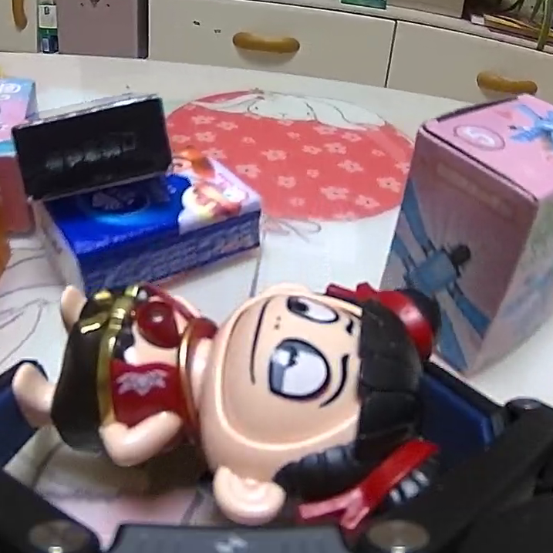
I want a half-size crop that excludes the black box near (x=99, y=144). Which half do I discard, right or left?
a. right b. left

b. left

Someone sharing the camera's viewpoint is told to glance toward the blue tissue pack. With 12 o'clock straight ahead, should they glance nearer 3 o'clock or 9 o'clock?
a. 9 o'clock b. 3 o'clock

a. 9 o'clock

